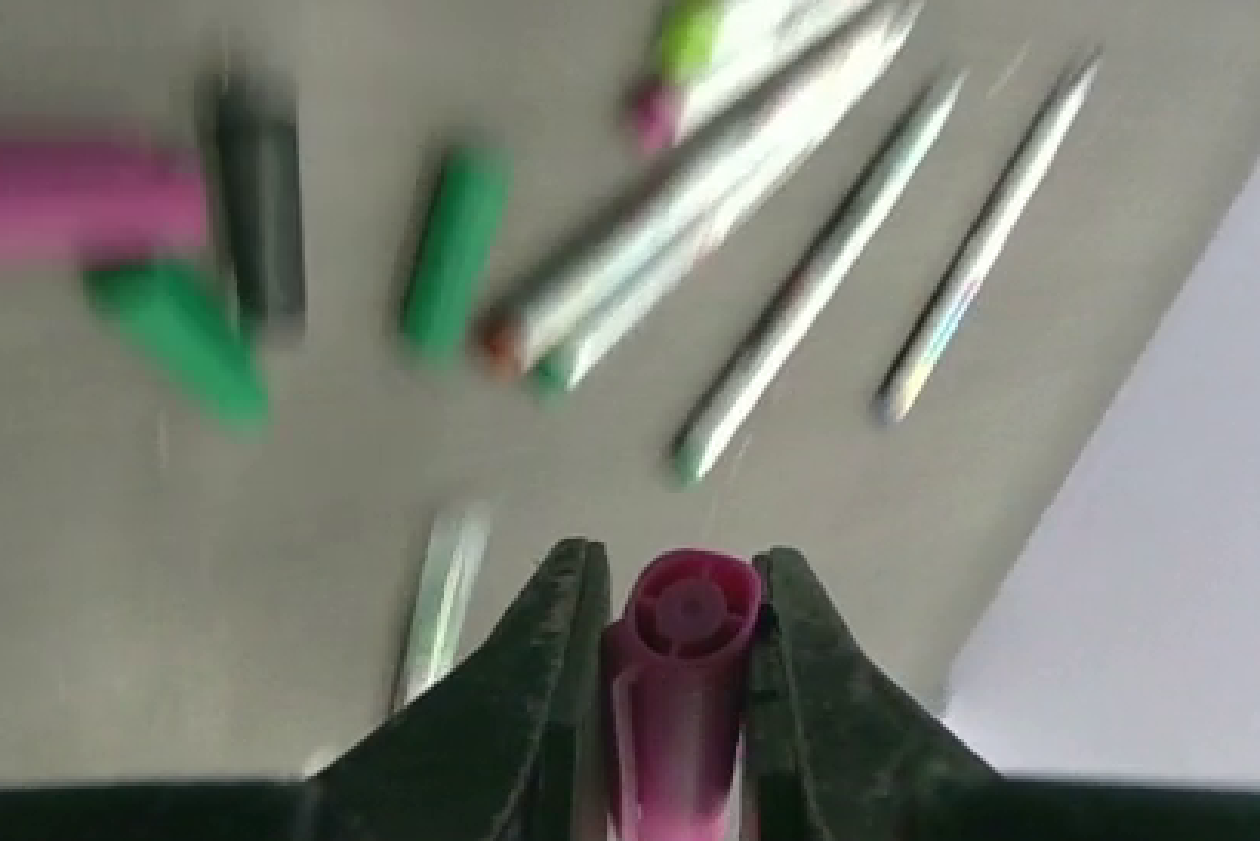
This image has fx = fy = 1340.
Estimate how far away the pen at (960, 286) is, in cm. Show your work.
True size ≈ 13.7 cm
Endpoints: (883, 421), (1091, 57)
Size in pixels = sqrt((1091 - 883)^2 + (421 - 57)^2) = 419 px
Distance = focal length * true size / size in pixels = 1340 * 13.7 / 419 = 43.8 cm
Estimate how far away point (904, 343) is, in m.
0.454
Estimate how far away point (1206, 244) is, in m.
0.683
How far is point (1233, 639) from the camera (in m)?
0.721
